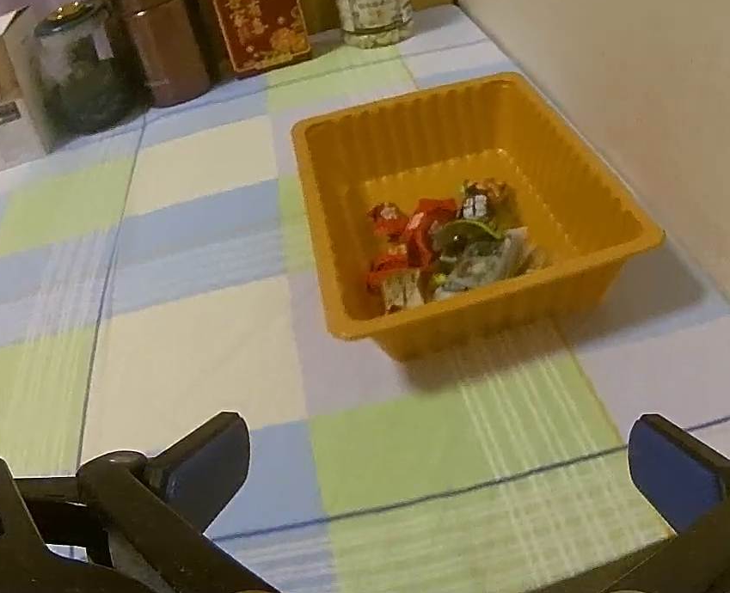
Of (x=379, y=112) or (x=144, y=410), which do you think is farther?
(x=379, y=112)

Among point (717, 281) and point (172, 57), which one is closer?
point (717, 281)

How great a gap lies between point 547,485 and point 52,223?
58.0 cm

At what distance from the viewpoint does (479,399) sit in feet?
1.27

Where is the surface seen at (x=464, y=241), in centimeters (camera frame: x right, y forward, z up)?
(7.1, 45.5, 3.9)

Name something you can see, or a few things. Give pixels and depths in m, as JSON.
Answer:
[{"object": "orange ribbed plastic tray", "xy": [356, 155], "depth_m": 0.564}, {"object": "wrapped snacks", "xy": [446, 245], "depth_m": 0.460}]

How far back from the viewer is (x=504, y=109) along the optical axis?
55.4cm

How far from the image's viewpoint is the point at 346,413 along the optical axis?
40.1 centimetres

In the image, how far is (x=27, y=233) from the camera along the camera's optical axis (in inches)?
25.57

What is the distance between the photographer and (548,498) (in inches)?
12.93

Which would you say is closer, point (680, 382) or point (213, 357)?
point (680, 382)

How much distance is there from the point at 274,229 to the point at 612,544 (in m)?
0.38

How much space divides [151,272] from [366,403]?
10.03 inches

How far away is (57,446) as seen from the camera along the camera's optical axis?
0.43 metres

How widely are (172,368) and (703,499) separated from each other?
0.42m

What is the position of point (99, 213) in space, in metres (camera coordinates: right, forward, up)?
(-0.287, 0.646, 0.085)

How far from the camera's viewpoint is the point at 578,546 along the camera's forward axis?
0.999ft

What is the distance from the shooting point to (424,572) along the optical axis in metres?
0.31
